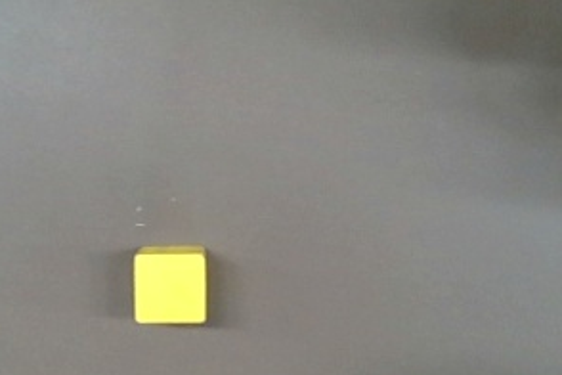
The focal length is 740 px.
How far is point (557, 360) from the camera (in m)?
0.56
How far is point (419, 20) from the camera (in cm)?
54.4
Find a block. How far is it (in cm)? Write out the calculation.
Pixel: (171, 287)
Edges: (132, 286), (211, 286)
Span in the image = 211 - 132 = 79 px
True span ≈ 5.5 cm
Distance = focal length * true span / span in the image = 740 * 5.5 / 79 = 51.5 cm
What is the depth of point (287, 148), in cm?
55.7
